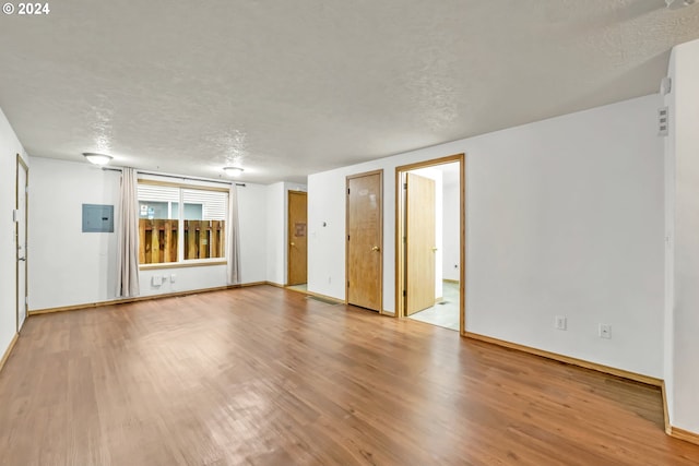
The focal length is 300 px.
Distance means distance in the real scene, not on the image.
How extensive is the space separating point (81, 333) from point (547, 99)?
18.7 ft

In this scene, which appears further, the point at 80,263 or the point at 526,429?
the point at 80,263

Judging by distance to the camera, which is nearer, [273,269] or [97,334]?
[97,334]

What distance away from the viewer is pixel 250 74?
7.10 feet

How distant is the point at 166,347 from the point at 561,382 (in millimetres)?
3863

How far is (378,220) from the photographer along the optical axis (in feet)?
15.5

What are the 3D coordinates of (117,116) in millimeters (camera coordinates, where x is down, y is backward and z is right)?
(-1131, -2908, -2247)

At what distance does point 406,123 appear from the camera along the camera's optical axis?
313 centimetres

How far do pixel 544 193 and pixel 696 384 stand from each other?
71.4 inches

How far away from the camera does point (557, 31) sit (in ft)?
5.57

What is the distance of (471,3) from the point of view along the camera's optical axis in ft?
4.91

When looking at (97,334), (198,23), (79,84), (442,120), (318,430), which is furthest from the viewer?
(97,334)

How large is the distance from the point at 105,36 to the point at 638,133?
13.0 feet

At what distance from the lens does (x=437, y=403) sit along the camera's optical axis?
7.30 feet

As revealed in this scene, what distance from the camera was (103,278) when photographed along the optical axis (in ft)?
16.8

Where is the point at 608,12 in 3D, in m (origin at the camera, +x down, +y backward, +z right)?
(-1.14, -1.55, 1.34)

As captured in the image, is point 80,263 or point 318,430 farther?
point 80,263

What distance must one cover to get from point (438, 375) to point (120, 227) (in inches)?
217

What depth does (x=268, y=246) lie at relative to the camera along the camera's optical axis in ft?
24.0

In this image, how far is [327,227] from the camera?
571cm

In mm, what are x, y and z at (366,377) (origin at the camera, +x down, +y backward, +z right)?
(1258, -2621, 148)

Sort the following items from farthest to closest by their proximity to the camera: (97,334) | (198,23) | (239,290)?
(239,290) > (97,334) > (198,23)

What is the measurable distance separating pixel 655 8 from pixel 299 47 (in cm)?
188
